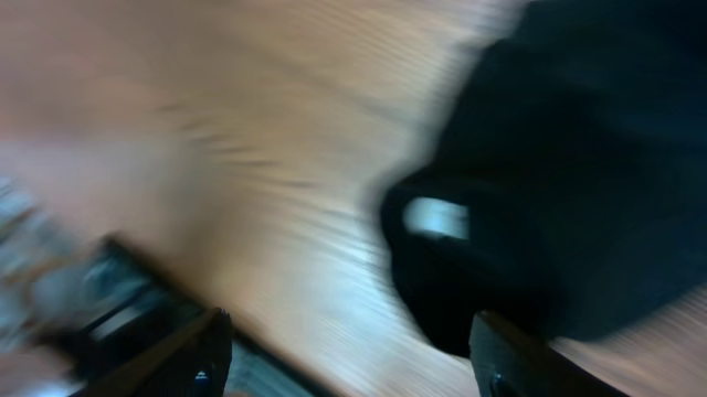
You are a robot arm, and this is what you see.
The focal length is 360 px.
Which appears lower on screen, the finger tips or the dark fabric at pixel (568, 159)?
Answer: The finger tips.
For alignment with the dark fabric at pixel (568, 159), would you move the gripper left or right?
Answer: Right.
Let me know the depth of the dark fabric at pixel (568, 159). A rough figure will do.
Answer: 24 cm.
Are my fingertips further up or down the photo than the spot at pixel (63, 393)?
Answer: Up.
